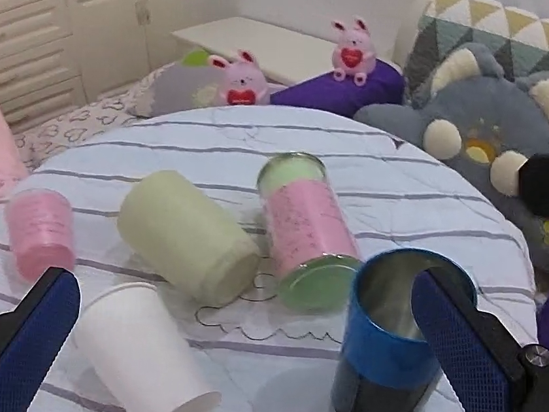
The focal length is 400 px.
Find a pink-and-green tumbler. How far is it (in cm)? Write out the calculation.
Pixel: (308, 228)
Edges: (270, 241), (346, 224)
Size in the image = √((346 − 270)² + (241 − 224)²) = 78 px
Physical size ≈ 5.8 cm
Distance from the camera = focal length × physical size ÷ size in the image = 400 × 5.8 ÷ 78 = 29.7 cm
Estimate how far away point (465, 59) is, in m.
0.821
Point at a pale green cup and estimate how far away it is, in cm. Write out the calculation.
Pixel: (187, 235)
Edges: (131, 189), (246, 289)
Size in the image = √((246 − 131)² + (289 − 189)²) = 152 px
Physical size ≈ 12.1 cm
Distance from the camera = focal length × physical size ÷ size in the image = 400 × 12.1 ÷ 152 = 31.8 cm
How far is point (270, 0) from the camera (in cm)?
177.1
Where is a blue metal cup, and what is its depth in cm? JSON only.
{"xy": [389, 346], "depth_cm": 15.8}
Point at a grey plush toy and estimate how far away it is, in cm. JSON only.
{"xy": [494, 130], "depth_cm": 73.3}
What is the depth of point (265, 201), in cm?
34.2
